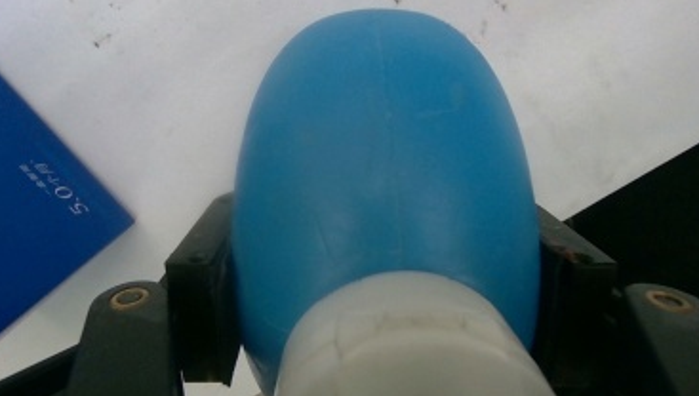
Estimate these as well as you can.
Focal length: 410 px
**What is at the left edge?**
It is the corner of a flat, dark blue item with pale printing that includes "5.0".

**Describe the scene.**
A rounded blue bottle with a whitish cap sits between the two dark jaws of a gripper, above a white surface with a few dark specks. Part of a flat blue item with pale printing shows on the left, and a black area is on the right.

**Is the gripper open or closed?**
Partly open, around an object.

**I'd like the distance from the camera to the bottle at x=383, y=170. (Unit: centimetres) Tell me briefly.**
Close to 7.4cm.

